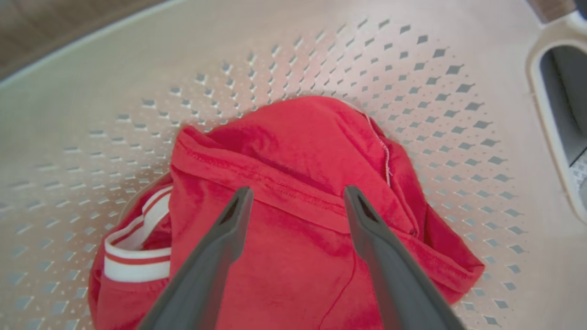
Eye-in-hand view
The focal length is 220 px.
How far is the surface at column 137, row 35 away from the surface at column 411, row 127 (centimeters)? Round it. Approximately 17 cm
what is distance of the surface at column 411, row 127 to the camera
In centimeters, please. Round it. Approximately 17 cm
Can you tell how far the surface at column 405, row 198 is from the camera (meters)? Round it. Approximately 0.18 m
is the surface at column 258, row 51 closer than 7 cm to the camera No
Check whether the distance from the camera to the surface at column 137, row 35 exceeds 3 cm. Yes
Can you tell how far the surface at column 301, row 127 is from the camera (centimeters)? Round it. Approximately 16 cm
